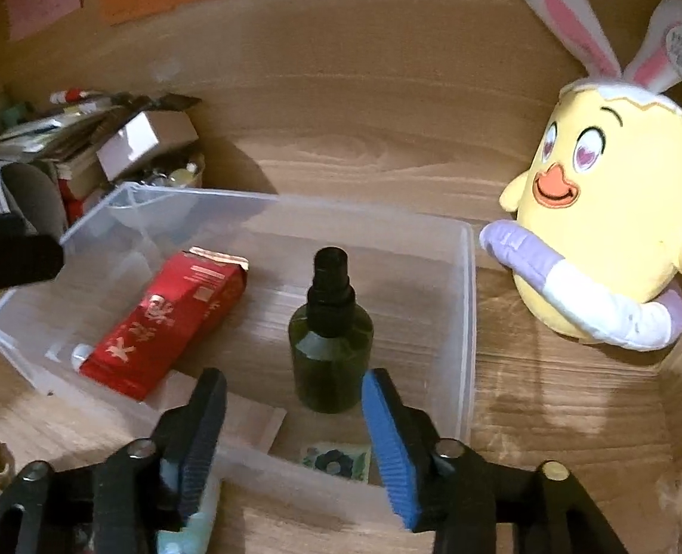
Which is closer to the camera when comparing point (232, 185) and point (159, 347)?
point (159, 347)

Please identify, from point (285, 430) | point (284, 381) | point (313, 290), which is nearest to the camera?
point (313, 290)

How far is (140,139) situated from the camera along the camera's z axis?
0.268m

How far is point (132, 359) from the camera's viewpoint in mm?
194

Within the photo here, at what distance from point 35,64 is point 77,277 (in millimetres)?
337

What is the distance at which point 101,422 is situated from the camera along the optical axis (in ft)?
0.599

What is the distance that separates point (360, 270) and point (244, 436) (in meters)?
0.133

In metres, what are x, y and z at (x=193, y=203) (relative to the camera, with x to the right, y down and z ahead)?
(-0.104, -0.054, 0.245)

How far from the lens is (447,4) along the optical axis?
221 millimetres

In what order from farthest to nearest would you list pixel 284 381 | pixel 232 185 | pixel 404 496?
1. pixel 232 185
2. pixel 284 381
3. pixel 404 496

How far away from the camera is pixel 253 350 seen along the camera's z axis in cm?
23.2

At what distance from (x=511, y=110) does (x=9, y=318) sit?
15.75 inches

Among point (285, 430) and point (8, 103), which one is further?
point (8, 103)

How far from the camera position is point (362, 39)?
0.836 feet

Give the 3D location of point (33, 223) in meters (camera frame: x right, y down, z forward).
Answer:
(-0.281, -0.054, 0.250)

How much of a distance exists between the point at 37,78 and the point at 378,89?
418 millimetres

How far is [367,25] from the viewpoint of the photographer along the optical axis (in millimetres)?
246

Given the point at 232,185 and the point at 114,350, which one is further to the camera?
the point at 232,185

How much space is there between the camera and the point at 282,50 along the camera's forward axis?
0.888 feet

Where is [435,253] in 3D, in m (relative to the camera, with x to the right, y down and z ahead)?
(0.060, -0.015, 0.228)

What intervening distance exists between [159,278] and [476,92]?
290mm

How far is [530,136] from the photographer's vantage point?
276 millimetres

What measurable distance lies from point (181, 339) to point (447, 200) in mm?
261
